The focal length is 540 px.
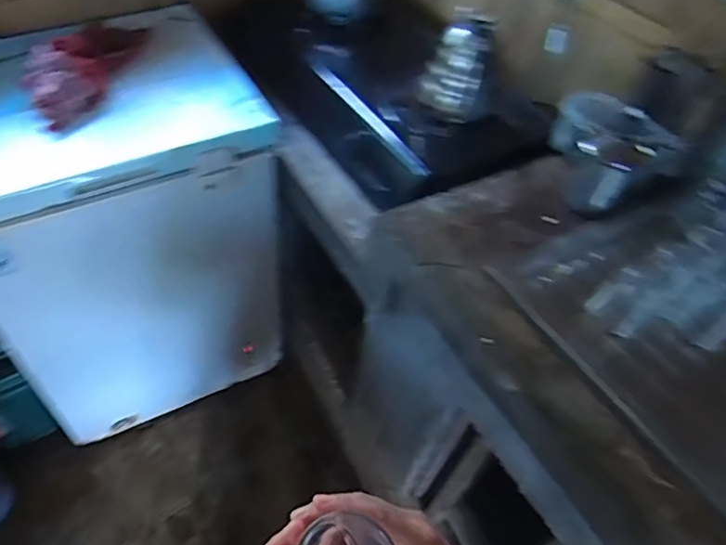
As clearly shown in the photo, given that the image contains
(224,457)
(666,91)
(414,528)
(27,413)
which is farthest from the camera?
(224,457)

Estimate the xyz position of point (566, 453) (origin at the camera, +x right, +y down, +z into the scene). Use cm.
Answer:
(20.3, 18.2, 59.3)

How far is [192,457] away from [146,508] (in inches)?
5.99

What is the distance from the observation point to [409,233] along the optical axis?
732 millimetres

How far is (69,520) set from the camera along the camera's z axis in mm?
1240

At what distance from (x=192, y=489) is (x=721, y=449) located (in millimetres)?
1119

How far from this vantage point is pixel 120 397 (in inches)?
50.75

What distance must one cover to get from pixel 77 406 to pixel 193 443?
30.5 centimetres

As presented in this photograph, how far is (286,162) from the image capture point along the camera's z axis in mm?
972

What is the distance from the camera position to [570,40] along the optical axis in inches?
37.20

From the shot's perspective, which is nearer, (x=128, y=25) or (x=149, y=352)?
(x=128, y=25)

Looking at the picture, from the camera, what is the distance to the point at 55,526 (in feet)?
4.03

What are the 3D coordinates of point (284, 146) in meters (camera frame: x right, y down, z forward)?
(-0.153, -0.243, 1.012)

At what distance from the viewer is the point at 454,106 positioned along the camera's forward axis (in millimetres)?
946

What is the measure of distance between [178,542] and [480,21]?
125.3 centimetres

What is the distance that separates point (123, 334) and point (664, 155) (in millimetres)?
1111

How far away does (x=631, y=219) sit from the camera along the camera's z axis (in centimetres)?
79.8

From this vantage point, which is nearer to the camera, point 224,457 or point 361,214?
point 361,214

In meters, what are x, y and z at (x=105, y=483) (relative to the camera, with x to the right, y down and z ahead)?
(-0.634, 0.515, 1.297)

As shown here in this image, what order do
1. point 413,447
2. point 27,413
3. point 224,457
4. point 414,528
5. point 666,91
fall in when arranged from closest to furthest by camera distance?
point 414,528
point 666,91
point 413,447
point 27,413
point 224,457

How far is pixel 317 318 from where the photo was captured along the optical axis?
1441 millimetres

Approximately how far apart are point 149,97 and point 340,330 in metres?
0.75

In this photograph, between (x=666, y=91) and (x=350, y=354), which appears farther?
(x=350, y=354)
